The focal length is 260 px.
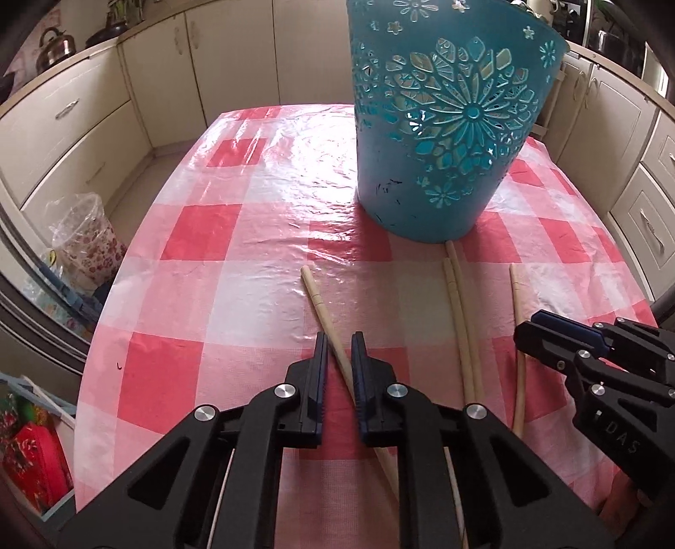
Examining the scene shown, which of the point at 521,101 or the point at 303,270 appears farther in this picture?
the point at 303,270

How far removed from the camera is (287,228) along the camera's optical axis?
178 millimetres

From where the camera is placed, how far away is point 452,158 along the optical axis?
0.374ft

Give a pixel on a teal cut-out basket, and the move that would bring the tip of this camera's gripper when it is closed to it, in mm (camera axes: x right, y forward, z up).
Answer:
(447, 127), offset (54, -30, 105)

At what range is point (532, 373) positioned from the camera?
11.5 centimetres

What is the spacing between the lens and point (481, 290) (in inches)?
5.92

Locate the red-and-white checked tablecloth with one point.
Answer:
[203, 237]

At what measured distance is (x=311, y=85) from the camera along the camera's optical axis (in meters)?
0.879

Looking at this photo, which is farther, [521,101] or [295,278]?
[295,278]

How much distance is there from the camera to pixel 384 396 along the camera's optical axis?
0.077 meters

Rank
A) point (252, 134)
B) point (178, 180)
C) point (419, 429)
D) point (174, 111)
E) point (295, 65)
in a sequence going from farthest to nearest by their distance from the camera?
point (174, 111), point (295, 65), point (252, 134), point (178, 180), point (419, 429)

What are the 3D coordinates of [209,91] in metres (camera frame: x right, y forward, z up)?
(-0.557, 0.838, 0.809)

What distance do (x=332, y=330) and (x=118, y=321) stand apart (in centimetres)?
14.4

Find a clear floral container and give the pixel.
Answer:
(85, 241)

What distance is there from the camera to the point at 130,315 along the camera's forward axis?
131 mm

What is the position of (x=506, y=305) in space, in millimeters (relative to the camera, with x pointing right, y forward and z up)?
(113, 143, -21)

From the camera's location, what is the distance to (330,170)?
0.722ft

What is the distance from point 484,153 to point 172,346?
200 millimetres
